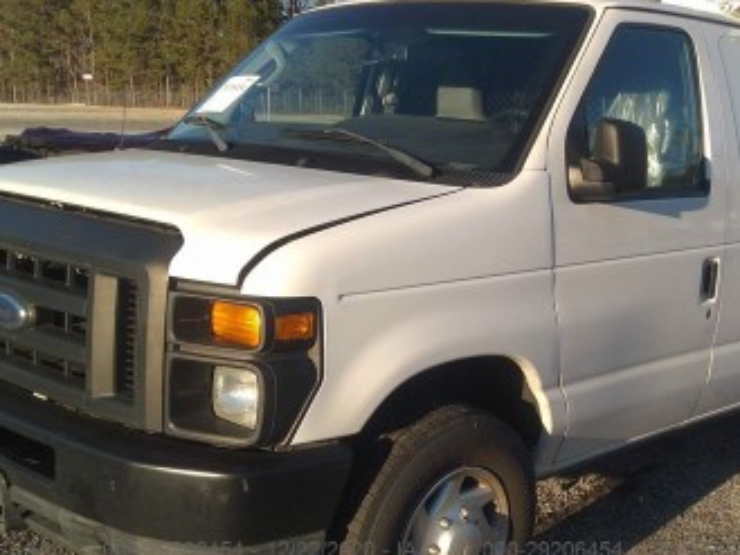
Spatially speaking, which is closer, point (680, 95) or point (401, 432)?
point (401, 432)

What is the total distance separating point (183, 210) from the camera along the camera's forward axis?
293cm

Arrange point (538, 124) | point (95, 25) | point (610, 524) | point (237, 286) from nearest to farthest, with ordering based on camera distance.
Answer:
point (237, 286), point (538, 124), point (610, 524), point (95, 25)

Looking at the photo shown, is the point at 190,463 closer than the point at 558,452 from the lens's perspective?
Yes

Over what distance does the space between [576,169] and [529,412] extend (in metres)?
0.85

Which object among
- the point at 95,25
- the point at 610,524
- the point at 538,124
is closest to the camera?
the point at 538,124

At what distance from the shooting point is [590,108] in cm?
362

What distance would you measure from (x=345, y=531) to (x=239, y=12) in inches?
2108

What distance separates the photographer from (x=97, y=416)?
2987 millimetres

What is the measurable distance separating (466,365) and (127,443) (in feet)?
3.51

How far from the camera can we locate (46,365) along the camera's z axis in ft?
10.5

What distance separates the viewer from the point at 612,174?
3449 mm

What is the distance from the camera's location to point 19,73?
2618 inches

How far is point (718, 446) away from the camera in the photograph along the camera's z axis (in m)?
5.72

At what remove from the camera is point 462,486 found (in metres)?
3.39

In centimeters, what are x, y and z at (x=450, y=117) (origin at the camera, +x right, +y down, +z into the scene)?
(29, -57, 368)

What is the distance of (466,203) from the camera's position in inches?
126

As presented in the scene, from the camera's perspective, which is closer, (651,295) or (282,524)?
(282,524)

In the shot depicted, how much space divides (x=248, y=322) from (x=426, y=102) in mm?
1397

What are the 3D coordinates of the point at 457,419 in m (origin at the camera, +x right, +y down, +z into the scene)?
(0.27, 0.44, 3.20)

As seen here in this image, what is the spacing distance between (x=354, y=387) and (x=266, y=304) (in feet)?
1.20

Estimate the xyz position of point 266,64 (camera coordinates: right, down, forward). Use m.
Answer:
(-0.43, -0.90, 4.47)

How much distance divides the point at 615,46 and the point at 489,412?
4.68 ft
